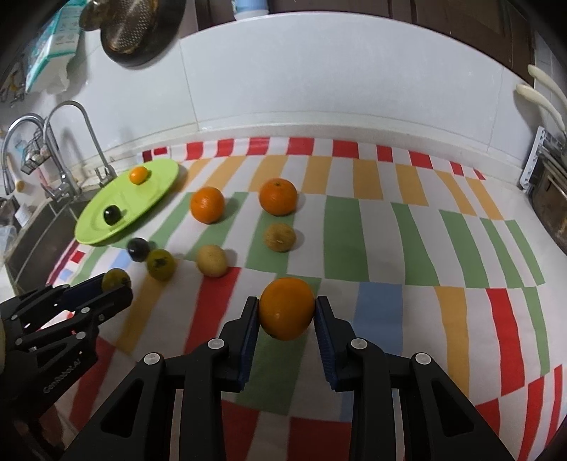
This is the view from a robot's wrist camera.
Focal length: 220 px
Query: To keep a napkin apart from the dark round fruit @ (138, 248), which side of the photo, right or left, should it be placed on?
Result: right
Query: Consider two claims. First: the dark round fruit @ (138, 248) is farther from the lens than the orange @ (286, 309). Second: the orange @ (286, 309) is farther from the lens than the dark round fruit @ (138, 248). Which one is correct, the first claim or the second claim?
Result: the first claim
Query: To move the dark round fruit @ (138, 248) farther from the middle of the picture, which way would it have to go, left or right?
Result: left
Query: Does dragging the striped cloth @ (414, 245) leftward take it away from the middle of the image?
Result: no
